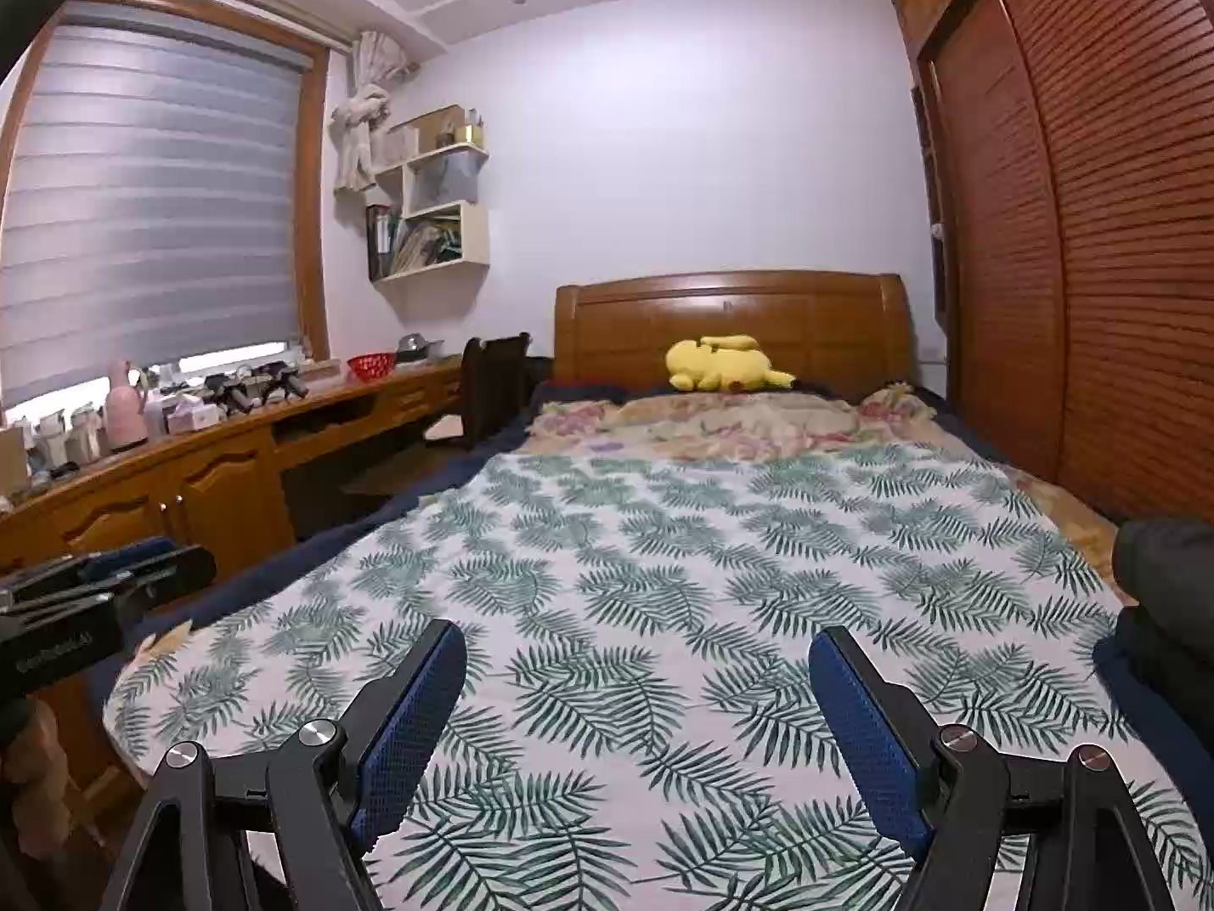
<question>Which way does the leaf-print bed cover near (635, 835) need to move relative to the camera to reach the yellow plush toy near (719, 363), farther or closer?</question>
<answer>Farther.</answer>
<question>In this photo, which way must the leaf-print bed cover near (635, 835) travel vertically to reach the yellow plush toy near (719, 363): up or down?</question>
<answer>Up.</answer>
